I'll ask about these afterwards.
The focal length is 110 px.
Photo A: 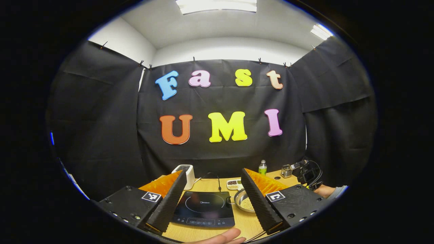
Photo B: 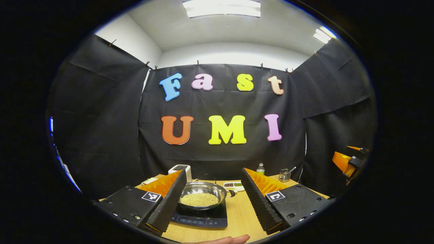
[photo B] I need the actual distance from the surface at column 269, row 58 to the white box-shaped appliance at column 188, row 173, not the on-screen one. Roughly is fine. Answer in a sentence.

Going straight from the surface at column 269, row 58 to the white box-shaped appliance at column 188, row 173 covers 2041 millimetres.

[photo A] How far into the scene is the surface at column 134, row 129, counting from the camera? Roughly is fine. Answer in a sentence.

Seen from the camera, the surface at column 134, row 129 lies at a depth of 783 millimetres.

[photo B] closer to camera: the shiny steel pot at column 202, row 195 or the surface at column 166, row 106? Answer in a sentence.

From the camera's viewpoint, the closer of the shiny steel pot at column 202, row 195 and the surface at column 166, row 106 is the shiny steel pot at column 202, row 195.

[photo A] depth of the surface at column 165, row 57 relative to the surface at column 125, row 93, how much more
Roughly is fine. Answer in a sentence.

Relative to the surface at column 125, row 93, the surface at column 165, row 57 is further back by 704 millimetres.

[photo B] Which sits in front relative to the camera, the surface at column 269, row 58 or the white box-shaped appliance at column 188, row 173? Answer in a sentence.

Of the two, the surface at column 269, row 58 and the white box-shaped appliance at column 188, row 173, the one nearest the camera is the white box-shaped appliance at column 188, row 173.

